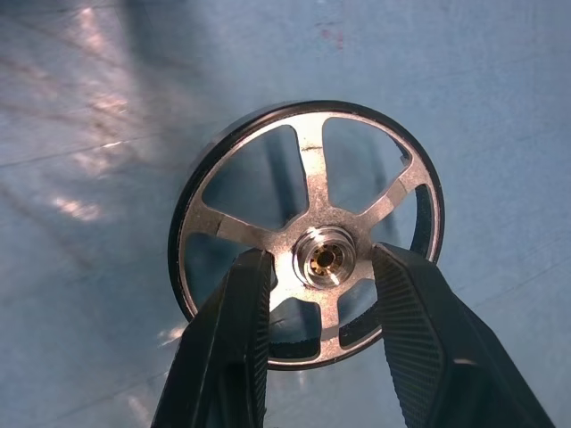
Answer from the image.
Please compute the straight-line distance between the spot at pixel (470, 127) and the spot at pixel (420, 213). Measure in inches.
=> 2.7
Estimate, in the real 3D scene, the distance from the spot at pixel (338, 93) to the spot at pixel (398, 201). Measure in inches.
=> 1.9
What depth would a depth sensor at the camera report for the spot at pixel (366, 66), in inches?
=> 5.1
